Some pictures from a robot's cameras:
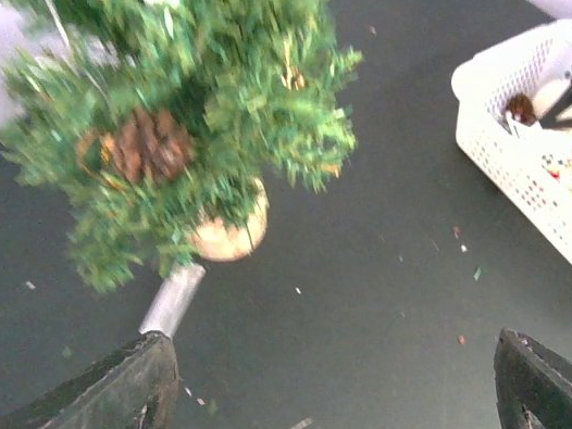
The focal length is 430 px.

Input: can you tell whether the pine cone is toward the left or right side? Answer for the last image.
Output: left
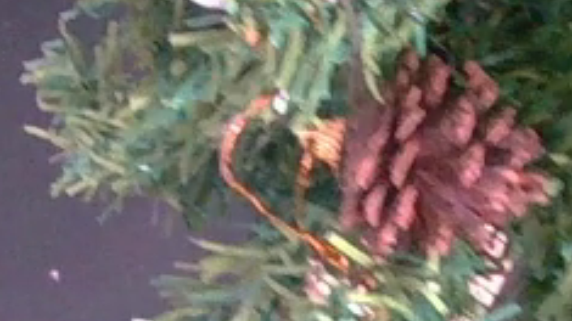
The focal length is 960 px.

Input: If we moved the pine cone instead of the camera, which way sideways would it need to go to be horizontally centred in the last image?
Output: left
